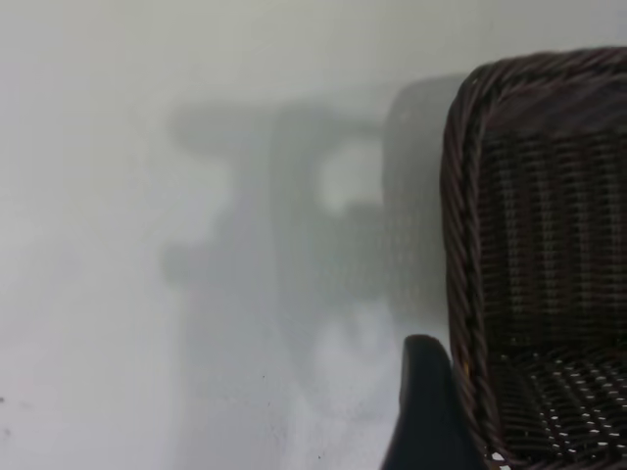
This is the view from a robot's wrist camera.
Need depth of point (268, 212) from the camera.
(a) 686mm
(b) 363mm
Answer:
(b)
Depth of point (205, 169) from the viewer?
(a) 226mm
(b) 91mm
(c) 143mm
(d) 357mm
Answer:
(d)
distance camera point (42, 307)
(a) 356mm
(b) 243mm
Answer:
(a)
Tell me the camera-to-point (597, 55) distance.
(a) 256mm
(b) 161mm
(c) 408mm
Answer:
(a)
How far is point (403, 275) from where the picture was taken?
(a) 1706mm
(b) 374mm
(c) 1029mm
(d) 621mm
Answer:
(b)
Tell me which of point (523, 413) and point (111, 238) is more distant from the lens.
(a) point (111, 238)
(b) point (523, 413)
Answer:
(a)
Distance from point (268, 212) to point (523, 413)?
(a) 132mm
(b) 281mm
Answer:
(b)
